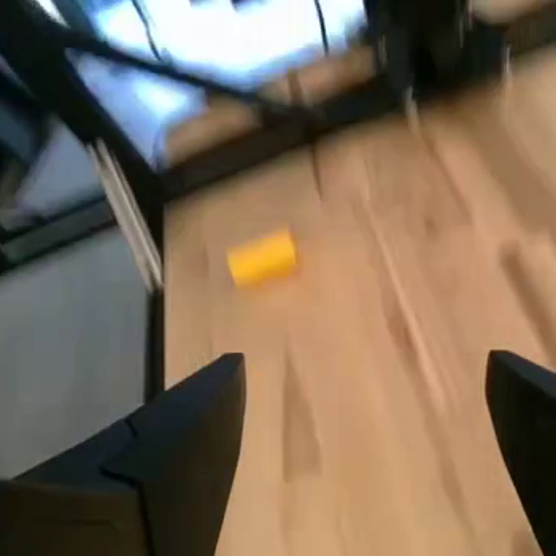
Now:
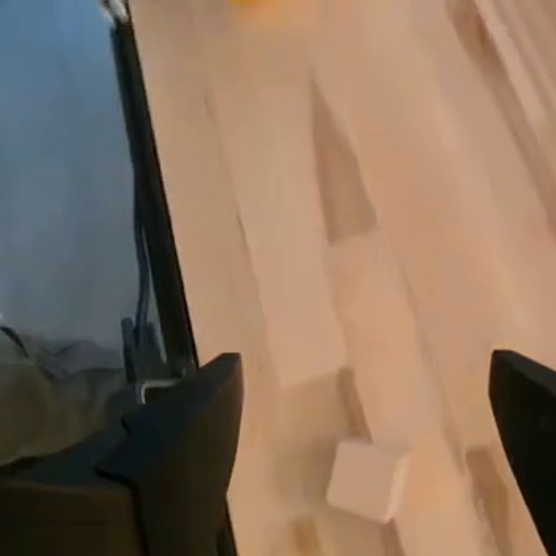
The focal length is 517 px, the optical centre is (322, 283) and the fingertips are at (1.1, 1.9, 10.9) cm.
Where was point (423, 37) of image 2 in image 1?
[367, 334]
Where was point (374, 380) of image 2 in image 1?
out of view
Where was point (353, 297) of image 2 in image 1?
[297, 527]
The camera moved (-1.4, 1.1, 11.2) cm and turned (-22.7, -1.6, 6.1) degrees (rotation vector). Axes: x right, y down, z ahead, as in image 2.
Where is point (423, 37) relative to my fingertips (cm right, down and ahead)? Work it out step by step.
Same point in image 1: (367, 334)
Lens distortion: small
With the camera's turn undone = (367, 334) rotated by (22.7, 1.6, -6.1) degrees = (378, 118)
Shift in y = 118 - 37 = 81 px
Pixels from centre = 118 - 283 = -165 px
Depth = (focal length * move down - pixels from centre * move ahead) / shift = (517 * 1.1 - (-165) * 11.2) / 81 = (568.7 - (-1848)) / 81 = 2416.7 / 81 = 29.8 cm
Right of the camera: about 5.9 cm
Down from the camera: about -14.4 cm
From the fingertips = (right, down, depth) - fingertips = (5.9, -14.4, 29.8) - (1.1, 1.9, 10.9) = (4.8, -16.3, 18.9) cm
Would closing now pinch that exact spot? no
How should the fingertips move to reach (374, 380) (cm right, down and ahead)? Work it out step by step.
Same point in image 1: out of view, so can't triangulate
Depth by eye: about 28.0 cm
Right of the camera = (x - centre x) * depth / focal length = (374 - 322) * 28.0 / 517 = 2.8 cm
Down from the camera = (y - centre y) * depth / focal length = (380 - 283) * 28.0 / 517 = 5.3 cm
From the fingertips = (right, down, depth) - fingertips = (2.8, 5.3, 28.0) - (1.1, 1.9, 10.9) = (1.7, 3.4, 17.1) cm
Would closing now pinch that exact spot? no
